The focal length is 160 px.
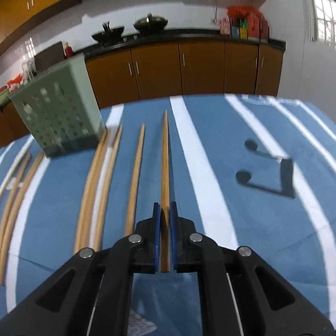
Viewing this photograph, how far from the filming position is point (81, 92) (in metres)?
0.17

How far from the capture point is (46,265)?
111 millimetres

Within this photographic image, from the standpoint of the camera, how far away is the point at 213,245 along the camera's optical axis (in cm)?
6.7

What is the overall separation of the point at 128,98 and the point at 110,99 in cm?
16.5

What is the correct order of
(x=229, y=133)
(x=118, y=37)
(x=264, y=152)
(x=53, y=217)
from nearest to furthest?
(x=53, y=217) < (x=264, y=152) < (x=229, y=133) < (x=118, y=37)

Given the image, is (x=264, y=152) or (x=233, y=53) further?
(x=233, y=53)

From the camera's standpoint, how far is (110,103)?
49.35 inches

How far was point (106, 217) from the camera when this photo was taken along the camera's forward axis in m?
0.15

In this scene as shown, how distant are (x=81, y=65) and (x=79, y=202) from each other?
7.31 inches

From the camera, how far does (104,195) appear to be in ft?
0.56

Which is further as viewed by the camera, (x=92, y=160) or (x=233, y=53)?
(x=233, y=53)

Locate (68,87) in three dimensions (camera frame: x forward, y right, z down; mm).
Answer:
(157, -129, -105)

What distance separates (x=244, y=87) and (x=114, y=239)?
168.3 cm

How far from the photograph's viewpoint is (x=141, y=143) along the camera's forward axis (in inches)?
8.99

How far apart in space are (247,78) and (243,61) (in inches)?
7.11

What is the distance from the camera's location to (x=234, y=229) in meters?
0.13

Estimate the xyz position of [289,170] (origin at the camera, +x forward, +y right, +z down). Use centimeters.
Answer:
(17.2, 16.8, 0.4)
